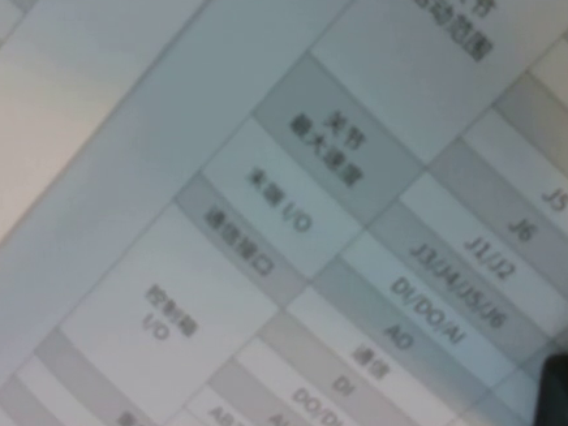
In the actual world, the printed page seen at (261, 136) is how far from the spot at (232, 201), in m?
0.011 m or so.
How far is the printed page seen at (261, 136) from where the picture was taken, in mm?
Looks like 112 mm.
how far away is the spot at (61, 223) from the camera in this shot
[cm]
Roughly 12.2 cm.
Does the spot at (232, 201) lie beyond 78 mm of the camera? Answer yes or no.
Yes.
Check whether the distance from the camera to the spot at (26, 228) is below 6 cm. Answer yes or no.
No.
